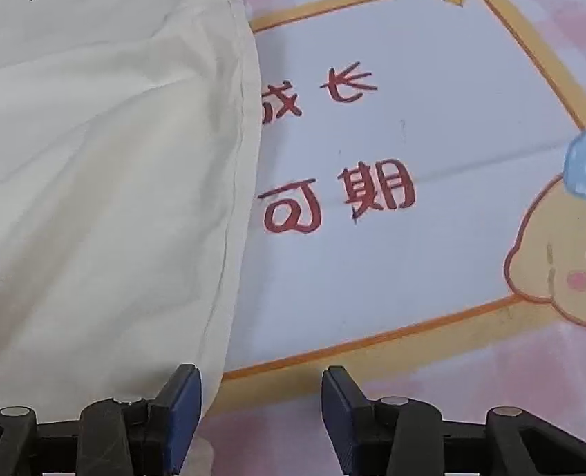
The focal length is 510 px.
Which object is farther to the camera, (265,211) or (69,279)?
(265,211)

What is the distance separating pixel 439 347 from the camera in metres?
0.166

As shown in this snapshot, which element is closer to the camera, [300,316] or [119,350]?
[119,350]

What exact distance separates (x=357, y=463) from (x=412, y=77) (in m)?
0.187

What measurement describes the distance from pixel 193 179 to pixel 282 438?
0.100m

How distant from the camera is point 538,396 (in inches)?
5.88

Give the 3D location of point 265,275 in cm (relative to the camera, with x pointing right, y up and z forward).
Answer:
(-1.0, -1.4, 19.1)

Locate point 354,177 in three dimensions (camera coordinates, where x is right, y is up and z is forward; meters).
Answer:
(0.025, 0.025, 0.208)

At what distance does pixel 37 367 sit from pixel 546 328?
17.7 centimetres

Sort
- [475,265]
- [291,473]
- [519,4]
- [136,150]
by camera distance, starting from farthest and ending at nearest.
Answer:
[519,4], [136,150], [475,265], [291,473]

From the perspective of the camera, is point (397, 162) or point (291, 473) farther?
point (397, 162)

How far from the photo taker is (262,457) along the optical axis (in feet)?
0.521

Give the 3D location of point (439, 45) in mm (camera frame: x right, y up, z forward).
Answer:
(74, 95, 238)

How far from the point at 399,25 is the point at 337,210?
0.392ft

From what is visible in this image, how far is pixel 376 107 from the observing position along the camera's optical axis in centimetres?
22.5

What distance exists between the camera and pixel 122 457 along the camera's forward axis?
0.071 meters

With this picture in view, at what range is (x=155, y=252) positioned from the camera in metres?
0.178

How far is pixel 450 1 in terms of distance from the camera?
0.838ft

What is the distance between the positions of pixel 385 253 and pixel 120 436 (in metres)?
0.129

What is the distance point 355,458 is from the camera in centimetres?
9.1

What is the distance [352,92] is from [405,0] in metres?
0.080

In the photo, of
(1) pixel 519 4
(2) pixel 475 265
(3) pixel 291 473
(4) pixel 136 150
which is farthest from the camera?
(1) pixel 519 4

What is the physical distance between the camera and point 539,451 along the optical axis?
3.01 inches
